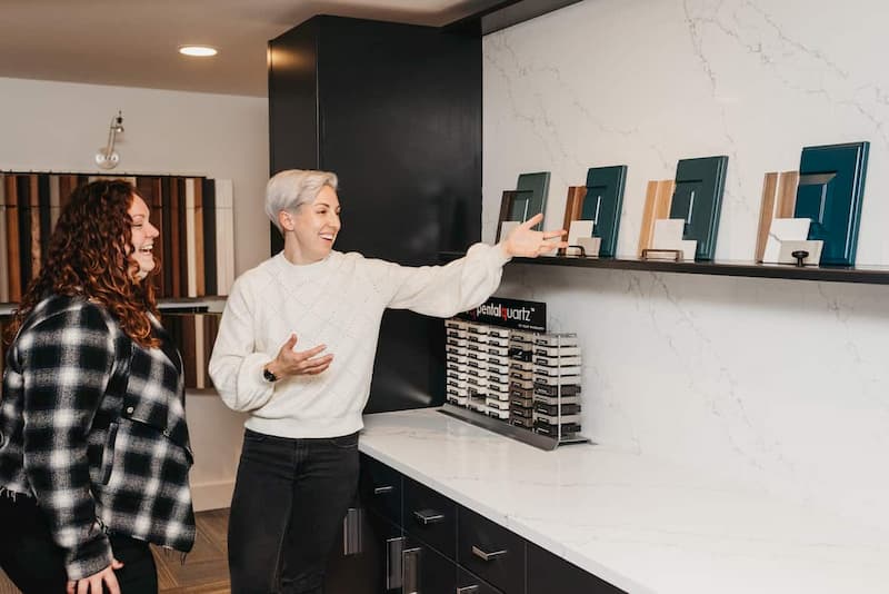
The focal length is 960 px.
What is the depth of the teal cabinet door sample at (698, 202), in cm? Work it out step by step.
Edges: (711, 156), (696, 260)
Actual size ~ 26.6 cm
Size in the image = sqrt((711 - 696)**2 + (260 - 156)**2) = 105 px
Depth = focal length * actual size / size in the image = 960 * 26.6 / 105 = 243.2 cm
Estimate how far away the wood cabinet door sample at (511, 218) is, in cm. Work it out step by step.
Edges: (505, 190), (498, 242)
Actual size ~ 17.8 cm
Size in the image = sqrt((505 - 498)**2 + (242 - 190)**2) = 52 px
Depth = focal length * actual size / size in the image = 960 * 17.8 / 52 = 328.6 cm
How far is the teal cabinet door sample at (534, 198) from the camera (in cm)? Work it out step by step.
Edges: (527, 172), (527, 219)
Actual size ~ 15.5 cm
Size in the image = 219 - 172 = 47 px
Depth = focal length * actual size / size in the image = 960 * 15.5 / 47 = 316.6 cm
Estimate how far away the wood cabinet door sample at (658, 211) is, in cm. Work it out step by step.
Edges: (653, 180), (640, 256)
Actual size ~ 21.0 cm
Size in the image = sqrt((653 - 640)**2 + (256 - 180)**2) = 77 px
Depth = focal length * actual size / size in the image = 960 * 21.0 / 77 = 261.8 cm
